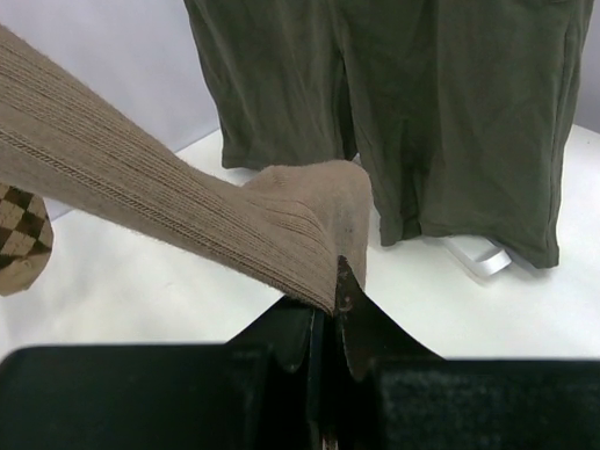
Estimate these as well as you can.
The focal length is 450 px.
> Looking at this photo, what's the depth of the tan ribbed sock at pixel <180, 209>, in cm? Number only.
8.3
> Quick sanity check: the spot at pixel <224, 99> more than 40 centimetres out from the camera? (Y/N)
Y
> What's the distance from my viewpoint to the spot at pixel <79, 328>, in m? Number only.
0.516
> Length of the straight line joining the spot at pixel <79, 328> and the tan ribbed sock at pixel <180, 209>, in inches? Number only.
19.7
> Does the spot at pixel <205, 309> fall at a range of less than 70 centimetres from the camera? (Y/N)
Y
